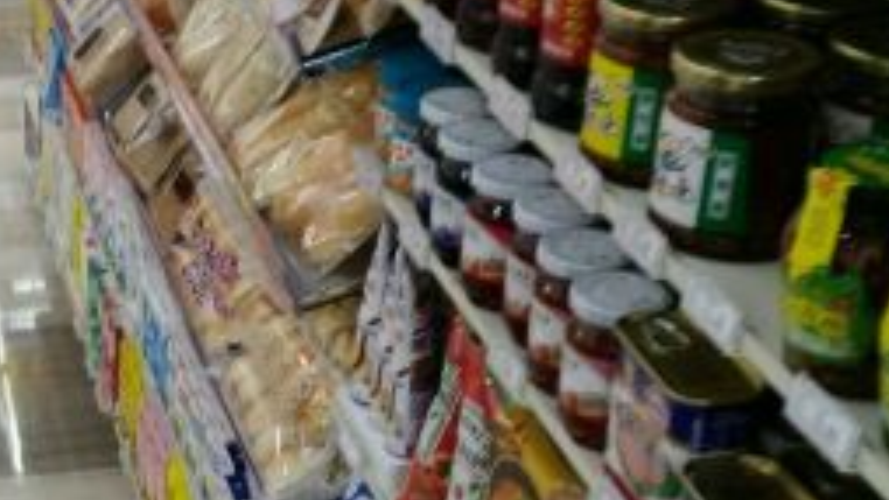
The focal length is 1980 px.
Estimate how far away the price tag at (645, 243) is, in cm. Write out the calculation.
Edge pixels: (625, 212), (669, 284)
Actual size ≈ 5.7 cm
Size in the image = √((669 − 625)² + (284 − 212)²) = 84 px
Depth = focal length × actual size / size in the image = 1980 × 5.7 / 84 = 134.4 cm
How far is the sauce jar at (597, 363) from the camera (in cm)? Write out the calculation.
Edge pixels: (640, 272), (567, 430)
Actual size ≈ 10.0 cm
Size in the image = √((640 − 567)² + (430 − 272)²) = 174 px
Depth = focal length × actual size / size in the image = 1980 × 10.0 / 174 = 113.8 cm
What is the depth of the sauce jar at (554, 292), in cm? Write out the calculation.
Edge pixels: (604, 227), (526, 365)
Actual size ≈ 9.5 cm
Size in the image = √((604 − 526)² + (365 − 227)²) = 159 px
Depth = focal length × actual size / size in the image = 1980 × 9.5 / 159 = 118.3 cm
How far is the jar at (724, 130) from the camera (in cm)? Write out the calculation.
Edge pixels: (758, 27), (710, 259)
Actual size ≈ 12.8 cm
Size in the image = √((758 − 710)² + (259 − 27)²) = 237 px
Depth = focal length × actual size / size in the image = 1980 × 12.8 / 237 = 106.9 cm
